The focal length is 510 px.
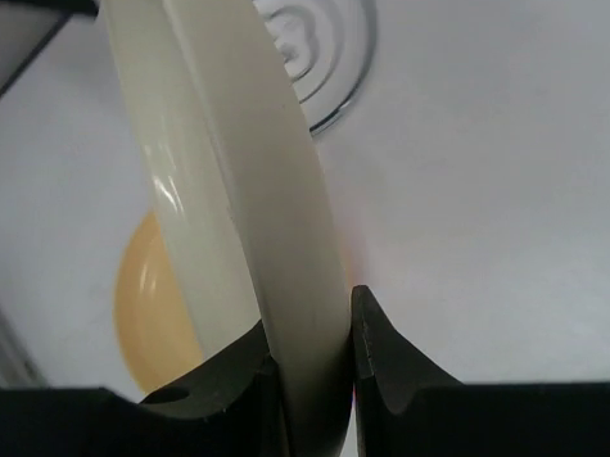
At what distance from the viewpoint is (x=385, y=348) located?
94 millimetres

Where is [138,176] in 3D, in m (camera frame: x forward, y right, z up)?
(0.504, -0.160, 0.050)

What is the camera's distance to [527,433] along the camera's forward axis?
0.100ft

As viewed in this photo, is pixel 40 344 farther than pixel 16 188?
No

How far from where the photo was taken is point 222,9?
4.11 inches

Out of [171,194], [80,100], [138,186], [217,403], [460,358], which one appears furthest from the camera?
[80,100]

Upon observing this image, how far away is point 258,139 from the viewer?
0.326 ft

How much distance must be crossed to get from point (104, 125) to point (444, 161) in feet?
1.121

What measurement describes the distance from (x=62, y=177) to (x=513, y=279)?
1.451ft

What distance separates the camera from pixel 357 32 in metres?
0.454

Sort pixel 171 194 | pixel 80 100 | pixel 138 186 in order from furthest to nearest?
pixel 80 100 > pixel 138 186 > pixel 171 194

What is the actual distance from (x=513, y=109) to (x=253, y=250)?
36.3 cm

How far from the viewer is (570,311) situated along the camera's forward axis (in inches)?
14.00

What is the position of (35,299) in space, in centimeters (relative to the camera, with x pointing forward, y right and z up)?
(51.6, -26.3, -7.0)

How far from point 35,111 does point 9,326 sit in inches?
8.90

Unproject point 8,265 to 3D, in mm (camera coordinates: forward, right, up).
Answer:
(535, -298, -37)

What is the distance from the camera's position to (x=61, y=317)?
50.2 cm

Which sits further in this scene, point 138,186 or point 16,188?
point 16,188

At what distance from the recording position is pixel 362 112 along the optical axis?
438mm

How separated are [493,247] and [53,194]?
0.430 m

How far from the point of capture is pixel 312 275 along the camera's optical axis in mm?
104

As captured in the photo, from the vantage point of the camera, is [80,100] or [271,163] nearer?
[271,163]

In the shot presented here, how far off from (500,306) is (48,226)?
43.6 cm
